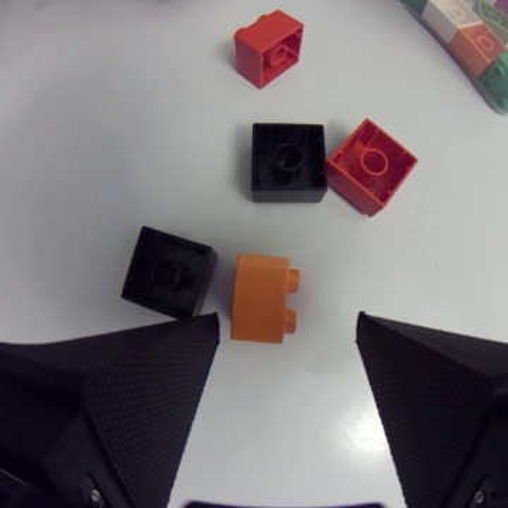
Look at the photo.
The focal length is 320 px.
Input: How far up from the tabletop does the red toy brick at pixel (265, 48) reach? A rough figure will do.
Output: 31 mm
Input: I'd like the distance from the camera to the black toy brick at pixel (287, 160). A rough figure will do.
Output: 140 mm
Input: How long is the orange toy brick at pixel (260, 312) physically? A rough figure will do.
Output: 31 mm
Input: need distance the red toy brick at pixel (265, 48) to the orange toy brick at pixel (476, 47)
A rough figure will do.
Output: 139 mm
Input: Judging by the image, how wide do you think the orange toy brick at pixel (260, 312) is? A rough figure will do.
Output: 19 mm
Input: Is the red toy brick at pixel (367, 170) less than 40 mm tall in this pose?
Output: Yes
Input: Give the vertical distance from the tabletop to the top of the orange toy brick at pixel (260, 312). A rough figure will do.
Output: 30 mm
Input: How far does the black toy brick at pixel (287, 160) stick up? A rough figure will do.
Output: 23 mm
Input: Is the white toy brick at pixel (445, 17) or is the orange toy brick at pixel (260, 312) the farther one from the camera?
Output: The white toy brick
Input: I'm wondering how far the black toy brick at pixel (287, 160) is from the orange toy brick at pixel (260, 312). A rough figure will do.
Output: 68 mm
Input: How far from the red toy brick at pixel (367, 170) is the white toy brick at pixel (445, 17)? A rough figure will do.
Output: 137 mm
